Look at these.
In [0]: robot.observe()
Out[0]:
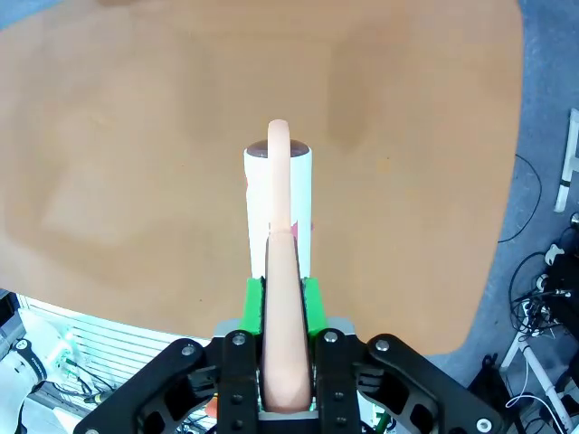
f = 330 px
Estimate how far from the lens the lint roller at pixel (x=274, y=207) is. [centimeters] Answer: 17.1 cm
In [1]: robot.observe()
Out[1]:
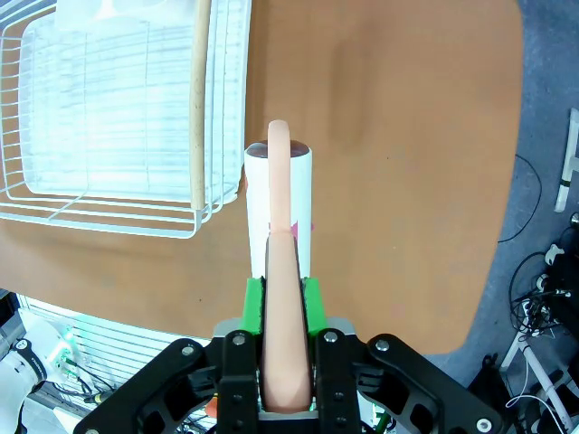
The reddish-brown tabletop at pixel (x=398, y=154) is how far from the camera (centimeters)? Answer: 39.6 cm
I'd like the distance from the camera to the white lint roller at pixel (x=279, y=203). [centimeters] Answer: 17.2 cm
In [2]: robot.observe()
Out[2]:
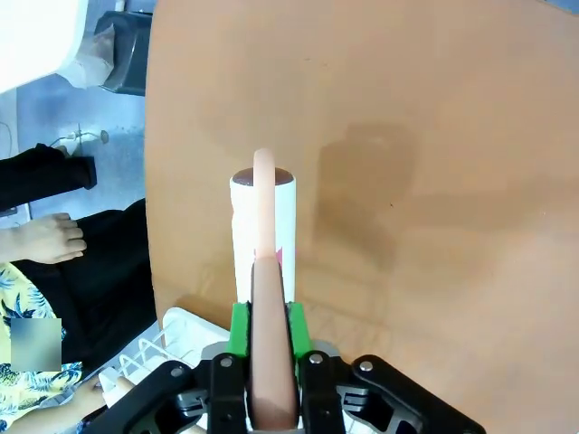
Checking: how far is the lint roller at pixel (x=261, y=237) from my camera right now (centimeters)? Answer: 16.0 cm
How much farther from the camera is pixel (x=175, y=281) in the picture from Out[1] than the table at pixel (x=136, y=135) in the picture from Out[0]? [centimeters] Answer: 7.3 cm
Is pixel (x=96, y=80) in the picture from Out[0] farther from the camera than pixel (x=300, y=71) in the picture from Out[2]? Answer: yep
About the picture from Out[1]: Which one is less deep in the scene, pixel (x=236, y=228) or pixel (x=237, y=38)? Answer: pixel (x=237, y=38)
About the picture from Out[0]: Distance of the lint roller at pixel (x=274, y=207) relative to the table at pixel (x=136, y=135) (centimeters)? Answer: 35.2 cm
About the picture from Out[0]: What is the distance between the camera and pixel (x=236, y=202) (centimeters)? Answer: 44.3 cm
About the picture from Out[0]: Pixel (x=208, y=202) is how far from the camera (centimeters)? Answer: 44.7 cm
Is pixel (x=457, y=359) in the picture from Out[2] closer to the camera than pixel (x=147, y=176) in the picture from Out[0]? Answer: yep
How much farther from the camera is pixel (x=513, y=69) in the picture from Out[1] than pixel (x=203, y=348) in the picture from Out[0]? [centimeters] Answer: 23.1 cm
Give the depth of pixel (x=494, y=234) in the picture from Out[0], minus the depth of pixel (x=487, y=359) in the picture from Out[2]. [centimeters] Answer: 16.2 cm
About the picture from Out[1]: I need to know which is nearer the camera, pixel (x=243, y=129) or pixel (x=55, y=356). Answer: pixel (x=243, y=129)
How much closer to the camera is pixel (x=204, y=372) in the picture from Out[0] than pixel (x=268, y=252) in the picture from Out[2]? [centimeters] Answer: 6.4 cm
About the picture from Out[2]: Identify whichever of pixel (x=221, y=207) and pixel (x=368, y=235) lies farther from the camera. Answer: pixel (x=221, y=207)
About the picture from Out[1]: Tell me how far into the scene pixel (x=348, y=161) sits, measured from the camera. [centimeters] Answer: 40.6 cm
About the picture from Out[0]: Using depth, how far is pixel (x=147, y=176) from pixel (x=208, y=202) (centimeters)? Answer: 10.1 cm
